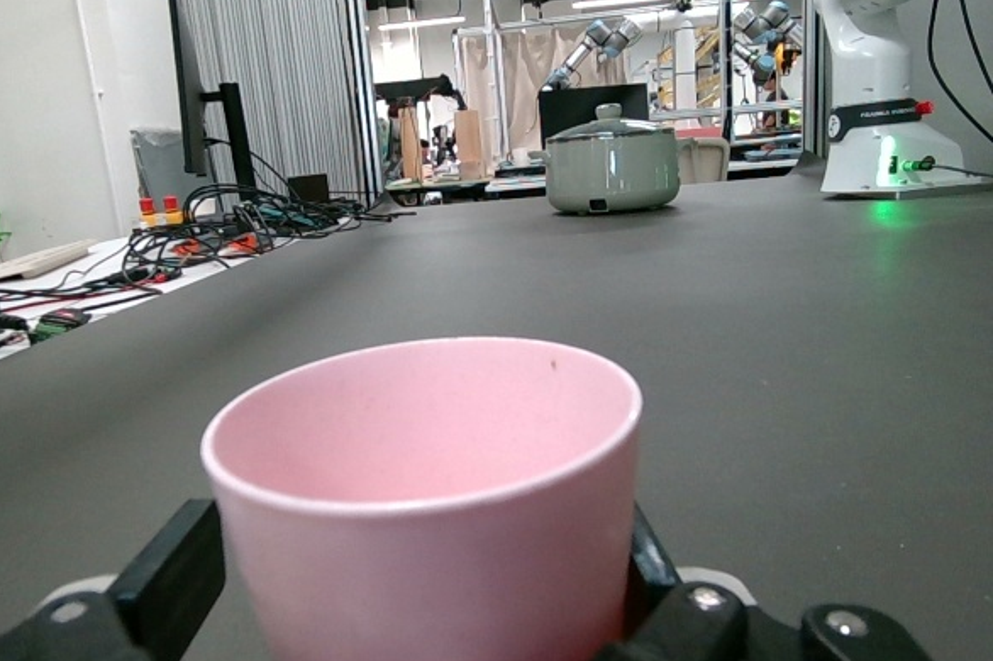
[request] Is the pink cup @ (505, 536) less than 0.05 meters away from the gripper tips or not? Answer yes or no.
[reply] No.
